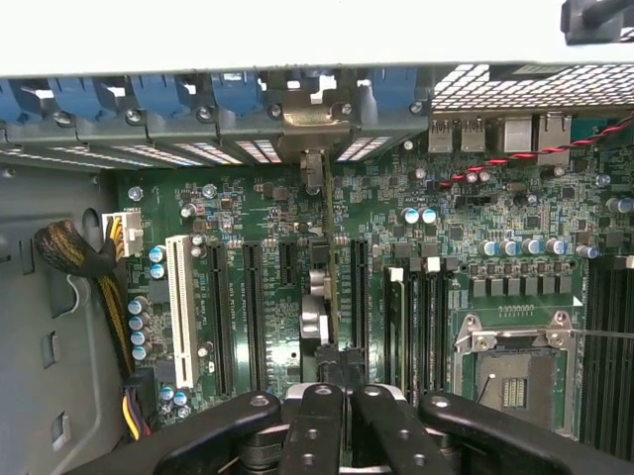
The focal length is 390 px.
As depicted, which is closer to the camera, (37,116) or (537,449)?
(537,449)

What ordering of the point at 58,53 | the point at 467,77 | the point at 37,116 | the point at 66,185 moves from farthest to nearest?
the point at 66,185 → the point at 467,77 → the point at 37,116 → the point at 58,53

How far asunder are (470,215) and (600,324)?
0.352 feet

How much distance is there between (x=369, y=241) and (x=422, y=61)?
159 mm

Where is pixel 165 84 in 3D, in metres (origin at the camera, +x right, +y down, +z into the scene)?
(-0.038, -0.040, 0.098)

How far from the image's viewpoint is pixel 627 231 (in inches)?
9.12

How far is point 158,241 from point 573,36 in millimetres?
209

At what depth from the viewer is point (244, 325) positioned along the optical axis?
0.231 meters

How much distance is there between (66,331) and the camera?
0.182 metres

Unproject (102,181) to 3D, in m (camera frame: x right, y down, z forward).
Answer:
(-0.119, -0.034, 0.216)

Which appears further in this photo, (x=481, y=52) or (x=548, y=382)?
(x=548, y=382)

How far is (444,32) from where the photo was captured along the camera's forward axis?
0.235ft

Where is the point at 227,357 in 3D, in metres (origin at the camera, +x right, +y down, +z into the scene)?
(-0.052, 0.068, 0.229)

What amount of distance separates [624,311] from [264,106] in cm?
24.9

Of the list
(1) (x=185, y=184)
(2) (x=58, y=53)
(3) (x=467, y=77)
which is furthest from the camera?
(1) (x=185, y=184)

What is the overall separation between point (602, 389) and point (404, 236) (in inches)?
6.29

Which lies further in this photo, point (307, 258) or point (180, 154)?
point (307, 258)

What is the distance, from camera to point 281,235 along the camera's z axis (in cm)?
22.6

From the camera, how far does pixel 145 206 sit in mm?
222

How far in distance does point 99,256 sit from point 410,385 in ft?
0.604

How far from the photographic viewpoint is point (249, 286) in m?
0.225

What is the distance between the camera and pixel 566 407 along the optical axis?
0.242m

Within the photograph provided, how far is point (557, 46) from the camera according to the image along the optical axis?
7.3 cm
